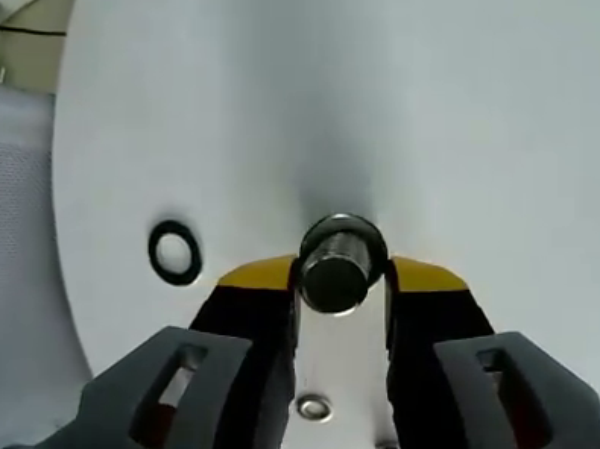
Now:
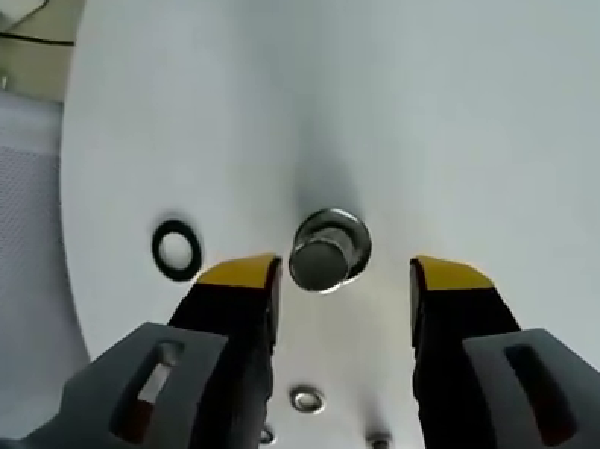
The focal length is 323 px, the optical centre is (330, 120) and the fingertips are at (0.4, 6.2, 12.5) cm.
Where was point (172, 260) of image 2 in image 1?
[170, 263]
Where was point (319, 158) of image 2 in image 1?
[326, 155]
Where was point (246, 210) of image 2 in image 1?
[248, 210]
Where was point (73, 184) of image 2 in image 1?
[65, 179]
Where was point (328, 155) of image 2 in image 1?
[336, 152]
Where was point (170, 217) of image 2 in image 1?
[167, 217]
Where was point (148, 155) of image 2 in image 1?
[142, 149]
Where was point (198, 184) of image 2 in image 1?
[196, 181]
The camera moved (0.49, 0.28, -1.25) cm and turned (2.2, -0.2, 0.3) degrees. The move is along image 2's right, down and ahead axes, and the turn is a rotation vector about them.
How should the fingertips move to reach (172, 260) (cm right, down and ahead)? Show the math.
In image 1: (170, 263)
Lens distortion: noticeable, but triangulation still works here
Without the rotation = (170, 263) rotated by (-2.2, 0.2, -0.3) degrees = (169, 279)
Shift in y = 279 - 260 = 19 px
Pixels from centre = 279 - 120 = 159 px
Depth = (focal length · move down - pixels from centre · move ahead) / shift = (323 · 0.28 - 159 · (-1.25)) / 19 = (90.44 - (-198.75)) / 19 = 289.19 / 19 = 15.2 cm
Right of the camera ≈ -8.8 cm
Down from the camera ≈ 7.8 cm
From the fingertips = (right, down, depth) - fingertips = (-8.8, 7.8, 15.2) - (0.4, 6.2, 12.5) = (-9.2, 1.6, 2.7) cm
Between the fingers? no
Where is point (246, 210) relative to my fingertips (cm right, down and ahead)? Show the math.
In image 1: (248, 210)
Lens distortion: small
Without the rotation = (248, 210) rotated by (-2.2, 0.2, -0.3) degrees = (249, 224)
Shift in y = 224 - 210 = 14 px
Pixels from centre = 224 - 120 = 104 px
Depth = (focal length · move down - pixels from centre · move ahead) / shift = (323 · 0.28 - 104 · (-1.25)) / 14 = (90.44 - (-130)) / 14 = 220.44 / 14 = 15.7 cm
Right of the camera ≈ -4.3 cm
Down from the camera ≈ 4.6 cm
From the fingertips = (right, down, depth) - fingertips = (-4.3, 4.6, 15.7) - (0.4, 6.2, 12.5) = (-4.7, -1.6, 3.2) cm
Between the fingers? no
